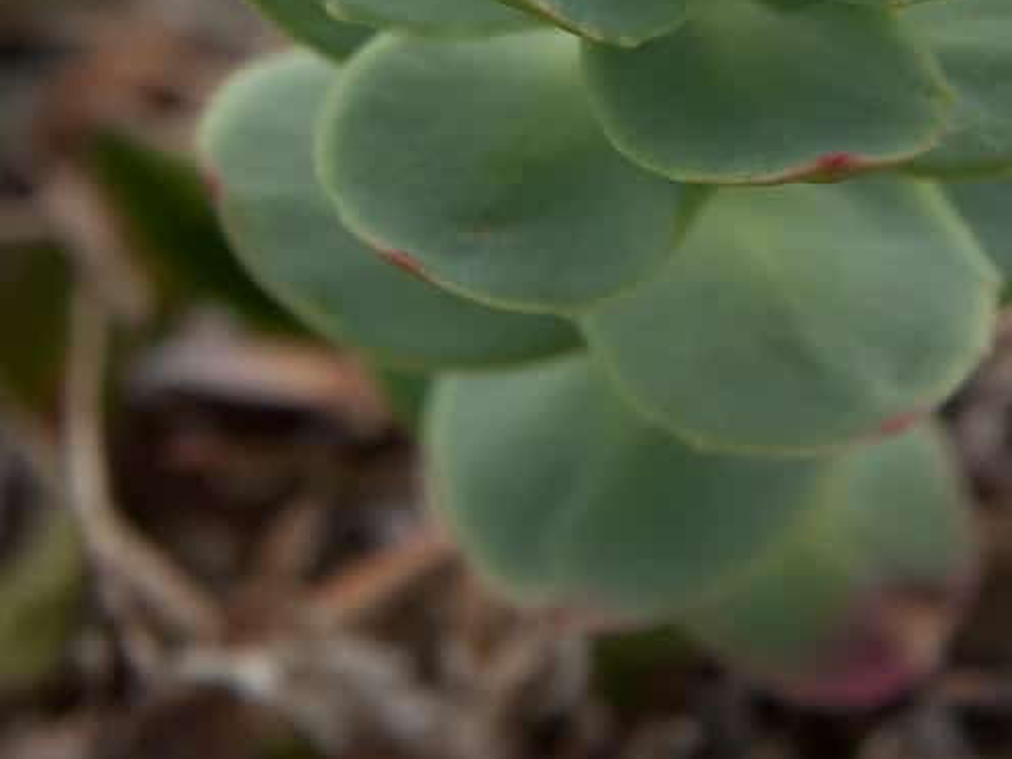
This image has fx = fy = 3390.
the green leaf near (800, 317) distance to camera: 18.9 cm.
